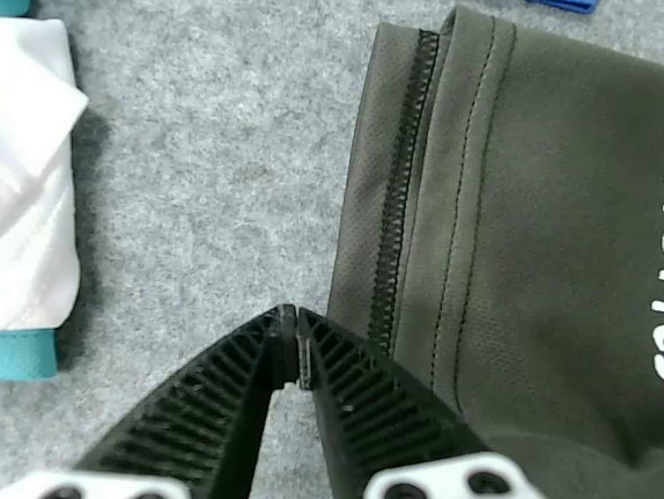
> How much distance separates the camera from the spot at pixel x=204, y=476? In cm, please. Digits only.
8.0
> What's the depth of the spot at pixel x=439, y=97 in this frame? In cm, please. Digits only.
14.8
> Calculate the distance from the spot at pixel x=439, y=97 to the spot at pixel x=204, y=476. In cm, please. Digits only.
11.3
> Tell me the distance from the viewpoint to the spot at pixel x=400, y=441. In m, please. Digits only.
0.086
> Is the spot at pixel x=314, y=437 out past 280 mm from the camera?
Nope.
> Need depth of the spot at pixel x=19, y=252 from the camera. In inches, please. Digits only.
5.3
